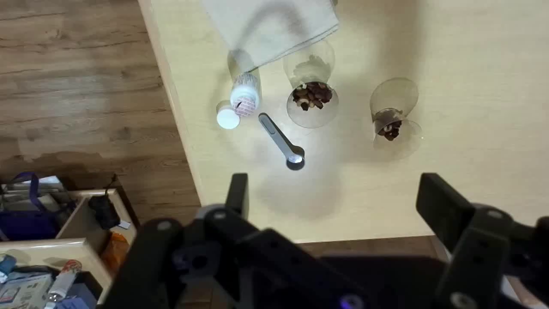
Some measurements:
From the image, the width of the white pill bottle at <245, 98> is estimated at 48 mm.
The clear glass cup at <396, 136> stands 22 mm high.
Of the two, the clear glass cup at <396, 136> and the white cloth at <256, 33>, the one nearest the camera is the white cloth.
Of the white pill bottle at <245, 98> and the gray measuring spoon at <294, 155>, the gray measuring spoon is less tall.
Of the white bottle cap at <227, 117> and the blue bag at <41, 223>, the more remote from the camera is the blue bag.
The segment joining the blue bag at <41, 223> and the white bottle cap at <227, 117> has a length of 1411 mm.
